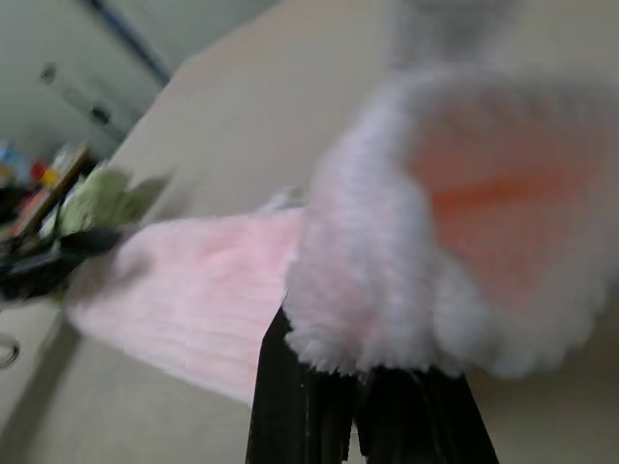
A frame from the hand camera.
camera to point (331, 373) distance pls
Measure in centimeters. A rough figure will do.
6 cm

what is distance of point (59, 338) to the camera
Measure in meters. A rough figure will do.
0.39 m

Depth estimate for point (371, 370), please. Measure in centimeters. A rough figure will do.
6 cm

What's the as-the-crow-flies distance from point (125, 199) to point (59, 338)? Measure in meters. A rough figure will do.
0.17 m

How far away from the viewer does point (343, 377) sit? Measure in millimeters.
60 mm

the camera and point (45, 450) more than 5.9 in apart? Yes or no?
yes

